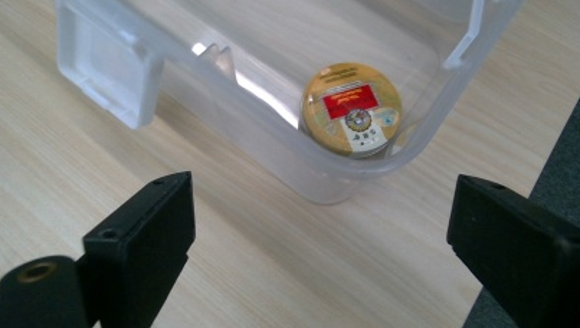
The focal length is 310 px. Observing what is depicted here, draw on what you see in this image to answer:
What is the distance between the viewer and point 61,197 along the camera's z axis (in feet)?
0.707

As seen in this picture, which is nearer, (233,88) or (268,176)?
(268,176)

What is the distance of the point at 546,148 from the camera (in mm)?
245

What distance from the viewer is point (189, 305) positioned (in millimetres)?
198

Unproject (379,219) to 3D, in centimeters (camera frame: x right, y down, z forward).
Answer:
(6.3, 3.9, 22.1)

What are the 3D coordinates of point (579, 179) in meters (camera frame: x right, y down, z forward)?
(0.891, 0.046, 0.956)

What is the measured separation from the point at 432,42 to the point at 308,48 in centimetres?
10.9

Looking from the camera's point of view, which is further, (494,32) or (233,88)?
(233,88)

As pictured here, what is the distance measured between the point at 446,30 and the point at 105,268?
30.9cm

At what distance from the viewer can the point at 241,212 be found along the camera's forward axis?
0.716 feet

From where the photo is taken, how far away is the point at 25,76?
0.242 meters

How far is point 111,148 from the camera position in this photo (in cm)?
22.8

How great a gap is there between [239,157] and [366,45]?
145 mm

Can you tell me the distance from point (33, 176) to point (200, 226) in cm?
12.5

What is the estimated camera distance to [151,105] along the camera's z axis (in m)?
0.173

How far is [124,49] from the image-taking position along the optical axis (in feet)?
0.530

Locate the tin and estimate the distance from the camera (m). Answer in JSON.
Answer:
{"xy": [351, 110], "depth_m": 0.210}

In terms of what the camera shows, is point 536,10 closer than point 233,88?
No
